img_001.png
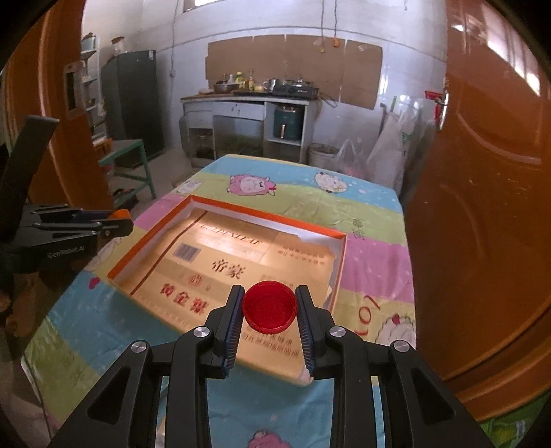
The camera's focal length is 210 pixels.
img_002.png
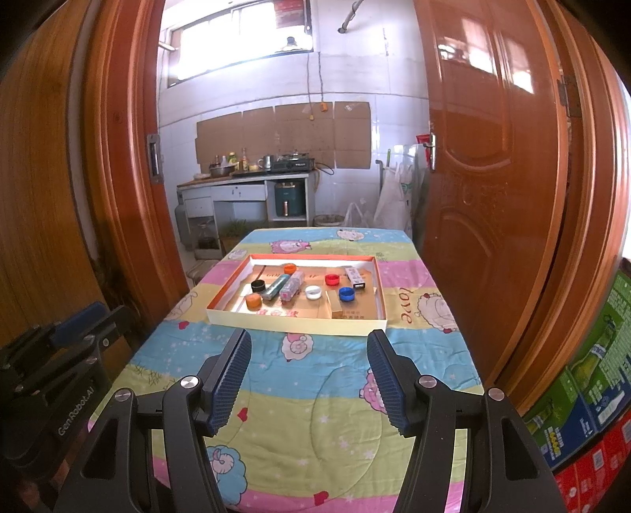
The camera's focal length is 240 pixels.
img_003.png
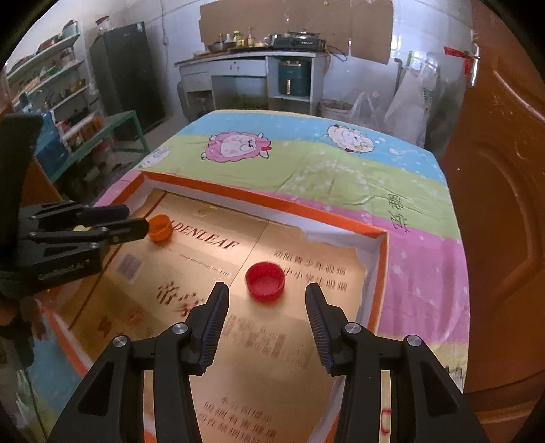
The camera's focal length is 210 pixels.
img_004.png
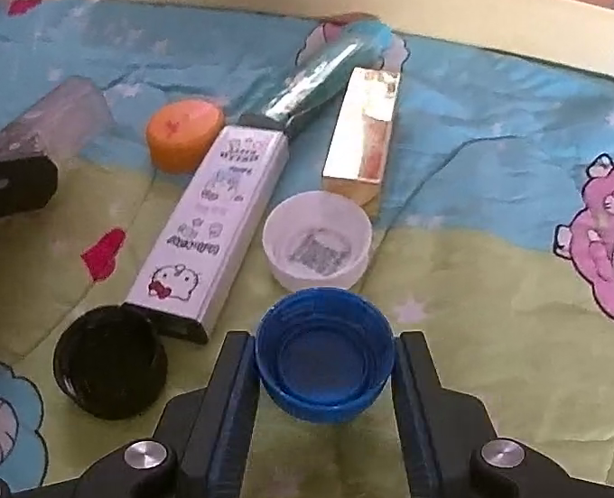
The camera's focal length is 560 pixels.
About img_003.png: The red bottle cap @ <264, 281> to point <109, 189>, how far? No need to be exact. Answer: 1 foot
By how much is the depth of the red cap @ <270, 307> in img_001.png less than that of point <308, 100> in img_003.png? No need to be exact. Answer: 4 feet
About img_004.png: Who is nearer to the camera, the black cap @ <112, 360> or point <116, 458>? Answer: point <116, 458>
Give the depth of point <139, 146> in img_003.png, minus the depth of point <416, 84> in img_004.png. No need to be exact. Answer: 5 feet
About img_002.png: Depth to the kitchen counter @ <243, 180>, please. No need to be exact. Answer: 6 feet
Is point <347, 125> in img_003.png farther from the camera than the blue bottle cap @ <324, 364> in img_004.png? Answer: yep
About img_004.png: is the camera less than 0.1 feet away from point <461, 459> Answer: nope
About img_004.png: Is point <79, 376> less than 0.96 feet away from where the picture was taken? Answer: yep
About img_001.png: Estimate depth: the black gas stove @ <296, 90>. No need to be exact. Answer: 4 feet
